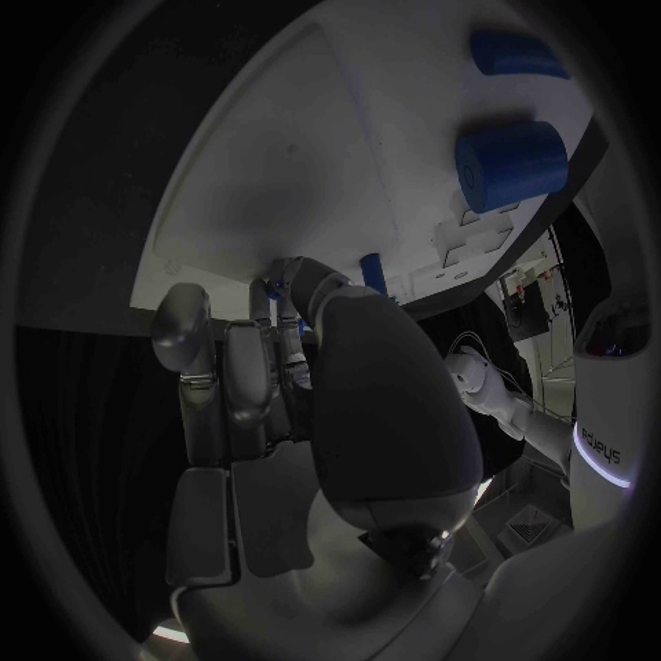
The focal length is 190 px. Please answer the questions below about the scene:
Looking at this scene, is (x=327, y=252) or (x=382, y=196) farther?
(x=327, y=252)

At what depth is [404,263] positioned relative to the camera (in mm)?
185

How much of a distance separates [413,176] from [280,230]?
0.257ft

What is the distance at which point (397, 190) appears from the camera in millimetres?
93

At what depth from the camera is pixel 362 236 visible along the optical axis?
0.361 feet

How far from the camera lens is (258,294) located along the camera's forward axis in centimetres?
12.1

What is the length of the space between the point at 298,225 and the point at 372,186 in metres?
0.040

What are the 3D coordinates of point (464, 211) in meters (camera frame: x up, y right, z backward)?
(0.064, 0.093, -0.094)

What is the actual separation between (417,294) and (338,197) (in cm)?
26.5

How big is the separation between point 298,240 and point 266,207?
2.9cm

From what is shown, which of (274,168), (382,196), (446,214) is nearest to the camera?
(274,168)

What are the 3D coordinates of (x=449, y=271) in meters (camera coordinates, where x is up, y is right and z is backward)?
(0.063, 0.165, -0.211)

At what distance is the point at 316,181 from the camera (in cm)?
6.8

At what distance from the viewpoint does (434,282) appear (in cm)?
24.9

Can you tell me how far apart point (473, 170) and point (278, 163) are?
87mm

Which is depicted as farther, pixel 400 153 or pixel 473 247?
pixel 473 247

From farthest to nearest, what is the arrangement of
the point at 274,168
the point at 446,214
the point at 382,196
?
the point at 446,214
the point at 382,196
the point at 274,168

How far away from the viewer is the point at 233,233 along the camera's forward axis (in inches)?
3.16

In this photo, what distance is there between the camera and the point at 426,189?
92 millimetres

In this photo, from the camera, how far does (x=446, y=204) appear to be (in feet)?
0.346

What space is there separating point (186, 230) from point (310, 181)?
0.060 metres

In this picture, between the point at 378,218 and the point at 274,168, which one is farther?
the point at 378,218

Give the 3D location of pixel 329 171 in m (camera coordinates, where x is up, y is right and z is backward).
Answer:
(0.052, 0.001, -0.065)
